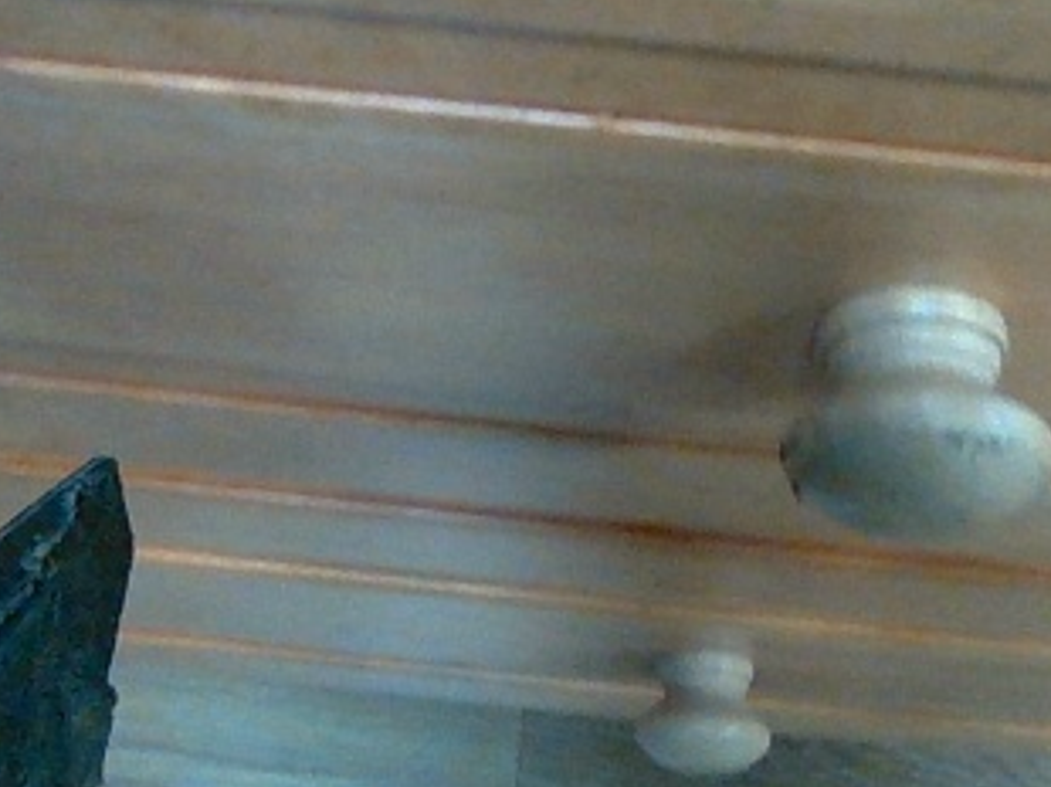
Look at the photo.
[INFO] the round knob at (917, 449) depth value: 0.115 m
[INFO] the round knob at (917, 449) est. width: 0.019 m
